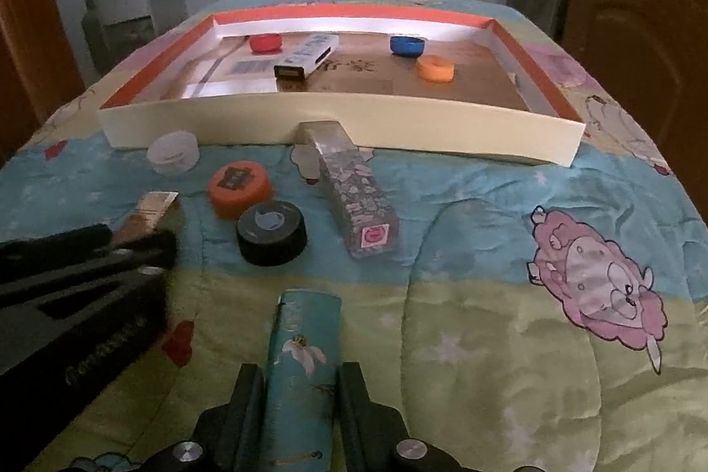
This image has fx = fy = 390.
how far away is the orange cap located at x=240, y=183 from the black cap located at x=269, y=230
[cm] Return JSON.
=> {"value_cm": 3.5}
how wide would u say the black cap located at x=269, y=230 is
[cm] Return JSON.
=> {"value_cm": 2.8}
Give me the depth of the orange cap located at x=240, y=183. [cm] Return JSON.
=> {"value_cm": 17.9}
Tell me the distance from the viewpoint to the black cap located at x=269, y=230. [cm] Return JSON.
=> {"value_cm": 15.9}
